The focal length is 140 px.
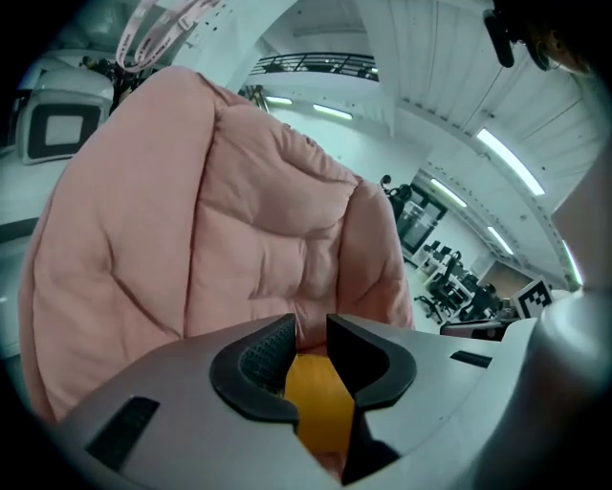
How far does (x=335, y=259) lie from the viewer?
378mm

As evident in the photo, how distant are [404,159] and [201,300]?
4.128m

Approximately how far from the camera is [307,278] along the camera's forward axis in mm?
333

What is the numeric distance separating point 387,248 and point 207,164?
17.19 inches

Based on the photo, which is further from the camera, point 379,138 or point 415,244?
point 415,244

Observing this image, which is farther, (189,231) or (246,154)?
(246,154)

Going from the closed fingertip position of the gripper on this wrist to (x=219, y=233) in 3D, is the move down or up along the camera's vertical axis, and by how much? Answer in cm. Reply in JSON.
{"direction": "up", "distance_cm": 7.1}

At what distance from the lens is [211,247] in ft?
0.655

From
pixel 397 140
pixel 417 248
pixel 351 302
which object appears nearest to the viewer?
pixel 351 302

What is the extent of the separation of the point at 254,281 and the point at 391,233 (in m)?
0.374

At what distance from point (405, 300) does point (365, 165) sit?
3.711m

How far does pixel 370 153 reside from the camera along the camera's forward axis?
307.1 centimetres

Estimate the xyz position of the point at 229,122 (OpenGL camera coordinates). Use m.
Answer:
(-0.126, 0.192, -0.172)

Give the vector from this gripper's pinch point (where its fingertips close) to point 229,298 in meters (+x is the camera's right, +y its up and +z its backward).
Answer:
(-0.143, -0.039, -0.111)

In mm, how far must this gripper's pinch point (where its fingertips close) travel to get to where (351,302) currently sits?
304

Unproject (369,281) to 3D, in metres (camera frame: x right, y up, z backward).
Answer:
(0.162, -0.102, -0.367)

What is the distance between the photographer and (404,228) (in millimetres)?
4116

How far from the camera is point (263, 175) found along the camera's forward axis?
8.70 inches

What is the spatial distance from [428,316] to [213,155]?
3472mm

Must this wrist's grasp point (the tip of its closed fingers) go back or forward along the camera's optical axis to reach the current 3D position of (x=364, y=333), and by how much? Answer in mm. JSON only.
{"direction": "back", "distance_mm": 39}

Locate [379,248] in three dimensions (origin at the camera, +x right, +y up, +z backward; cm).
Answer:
(19.0, -1.1, -37.1)

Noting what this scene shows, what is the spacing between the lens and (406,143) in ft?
8.726

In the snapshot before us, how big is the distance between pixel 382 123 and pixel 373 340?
4.455 m

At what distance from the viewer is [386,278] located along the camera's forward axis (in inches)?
13.97

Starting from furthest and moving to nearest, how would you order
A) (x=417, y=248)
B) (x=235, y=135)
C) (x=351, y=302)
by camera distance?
1. (x=417, y=248)
2. (x=351, y=302)
3. (x=235, y=135)

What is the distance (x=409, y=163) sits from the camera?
9.037 feet

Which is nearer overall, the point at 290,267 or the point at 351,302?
the point at 290,267
